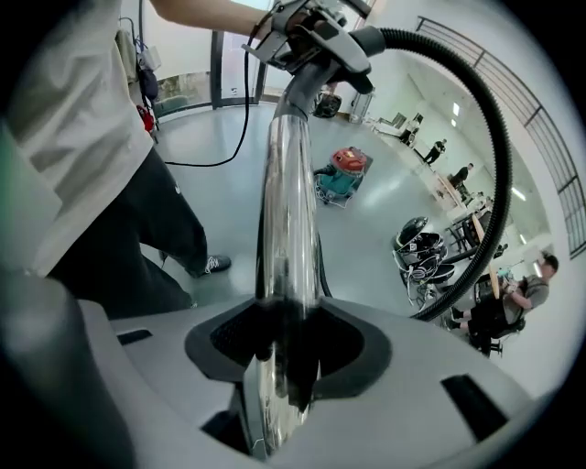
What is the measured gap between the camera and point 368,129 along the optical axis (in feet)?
10.386

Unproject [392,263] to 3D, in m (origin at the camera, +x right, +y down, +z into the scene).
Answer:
(1.034, 0.345, 1.165)

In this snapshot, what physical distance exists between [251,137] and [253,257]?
4.947 ft

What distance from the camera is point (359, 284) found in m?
0.992

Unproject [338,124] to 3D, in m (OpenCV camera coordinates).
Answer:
(1.126, -2.347, 2.577)

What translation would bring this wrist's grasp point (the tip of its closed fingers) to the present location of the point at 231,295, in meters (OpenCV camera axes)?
(-0.341, 0.356, 0.658)

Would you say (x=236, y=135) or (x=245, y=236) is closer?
(x=245, y=236)

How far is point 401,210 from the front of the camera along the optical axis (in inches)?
63.98

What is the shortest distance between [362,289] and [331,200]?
841 millimetres

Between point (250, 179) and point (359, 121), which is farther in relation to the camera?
point (359, 121)

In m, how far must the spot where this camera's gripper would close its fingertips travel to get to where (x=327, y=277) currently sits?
0.957

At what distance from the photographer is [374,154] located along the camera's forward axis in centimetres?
230.3

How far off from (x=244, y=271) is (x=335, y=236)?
774mm

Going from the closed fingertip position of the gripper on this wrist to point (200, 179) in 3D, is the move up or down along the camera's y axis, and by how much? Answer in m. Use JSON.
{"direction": "up", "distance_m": 0.493}

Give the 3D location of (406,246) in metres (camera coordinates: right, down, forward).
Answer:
(1.180, 0.181, 1.123)

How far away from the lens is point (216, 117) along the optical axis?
1667 mm

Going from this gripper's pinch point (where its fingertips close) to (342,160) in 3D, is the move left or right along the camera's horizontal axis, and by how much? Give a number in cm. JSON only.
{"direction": "right", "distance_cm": 43.7}

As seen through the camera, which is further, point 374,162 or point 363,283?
point 374,162

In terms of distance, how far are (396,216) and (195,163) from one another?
2418 millimetres

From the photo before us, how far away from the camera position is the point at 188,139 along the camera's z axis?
132.4 cm

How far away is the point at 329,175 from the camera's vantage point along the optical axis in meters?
1.111

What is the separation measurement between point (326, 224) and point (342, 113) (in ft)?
11.926

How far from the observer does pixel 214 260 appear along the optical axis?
804 millimetres

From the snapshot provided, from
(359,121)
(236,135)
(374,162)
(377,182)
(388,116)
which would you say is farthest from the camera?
(388,116)

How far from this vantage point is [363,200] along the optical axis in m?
1.463

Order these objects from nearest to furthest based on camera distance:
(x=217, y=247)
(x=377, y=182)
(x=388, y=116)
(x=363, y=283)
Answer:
1. (x=217, y=247)
2. (x=363, y=283)
3. (x=377, y=182)
4. (x=388, y=116)

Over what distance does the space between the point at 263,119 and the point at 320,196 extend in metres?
1.697
